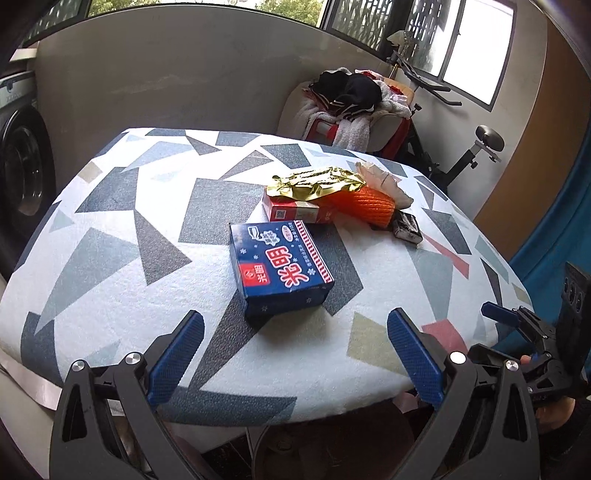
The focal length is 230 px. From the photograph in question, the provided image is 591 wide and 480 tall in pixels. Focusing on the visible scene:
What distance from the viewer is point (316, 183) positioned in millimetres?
293

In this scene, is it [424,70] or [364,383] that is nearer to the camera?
[364,383]

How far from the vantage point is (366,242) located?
0.31 meters

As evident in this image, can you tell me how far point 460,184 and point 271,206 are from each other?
1565 millimetres

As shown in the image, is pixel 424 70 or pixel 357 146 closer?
pixel 357 146

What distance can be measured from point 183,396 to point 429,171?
141.3 cm

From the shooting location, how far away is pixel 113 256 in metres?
0.20

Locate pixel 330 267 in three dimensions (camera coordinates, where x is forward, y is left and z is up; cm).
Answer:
(26.1, -4.2, -2.5)

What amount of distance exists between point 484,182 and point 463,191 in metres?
0.18

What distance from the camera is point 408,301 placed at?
247mm

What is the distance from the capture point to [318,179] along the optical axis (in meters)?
0.31

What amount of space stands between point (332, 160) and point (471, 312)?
17.10 inches

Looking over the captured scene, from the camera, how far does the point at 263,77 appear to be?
38.19 inches

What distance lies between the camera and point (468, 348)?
8.21 inches

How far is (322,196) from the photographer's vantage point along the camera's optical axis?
299 millimetres

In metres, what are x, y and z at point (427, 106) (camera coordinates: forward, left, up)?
(1.252, -1.008, 1.050)

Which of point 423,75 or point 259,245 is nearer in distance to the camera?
point 259,245

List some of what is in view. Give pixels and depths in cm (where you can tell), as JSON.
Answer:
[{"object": "blue carton", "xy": [279, 267], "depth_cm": 19.4}, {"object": "gold foil wrapper", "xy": [317, 182], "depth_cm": 29.4}, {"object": "patterned table", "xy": [110, 280], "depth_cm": 17.6}, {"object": "small dark packet", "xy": [406, 227], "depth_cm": 33.1}, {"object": "orange net sleeve", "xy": [364, 205]}, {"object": "red box", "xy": [291, 212], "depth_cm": 27.9}]
